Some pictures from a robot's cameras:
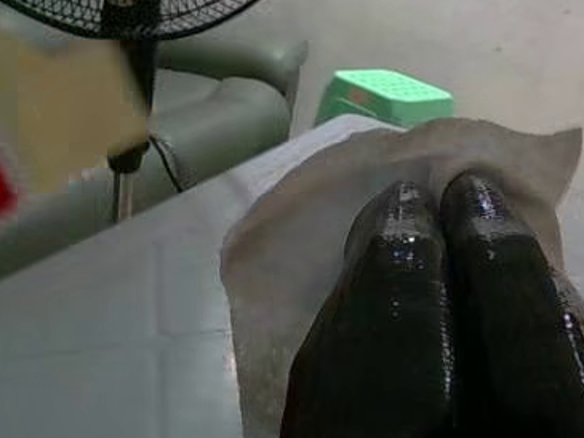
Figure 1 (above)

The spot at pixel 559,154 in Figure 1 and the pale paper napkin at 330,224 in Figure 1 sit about four centimetres from each other.
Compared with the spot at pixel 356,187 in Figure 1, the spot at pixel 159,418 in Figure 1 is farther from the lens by eighteen centimetres.
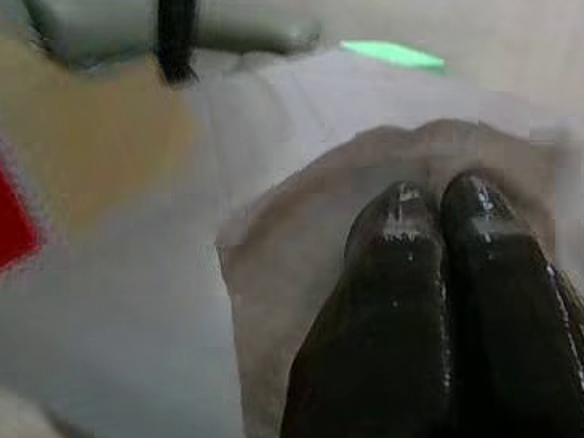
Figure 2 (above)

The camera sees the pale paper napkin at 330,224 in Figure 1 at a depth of eleven centimetres.
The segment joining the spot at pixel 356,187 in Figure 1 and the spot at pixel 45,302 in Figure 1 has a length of twenty-seven centimetres.
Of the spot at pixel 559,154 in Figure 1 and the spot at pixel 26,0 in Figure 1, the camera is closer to the spot at pixel 559,154 in Figure 1.
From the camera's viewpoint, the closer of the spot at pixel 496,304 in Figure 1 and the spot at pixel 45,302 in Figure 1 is the spot at pixel 496,304 in Figure 1.
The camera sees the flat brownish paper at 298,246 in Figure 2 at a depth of eleven centimetres.
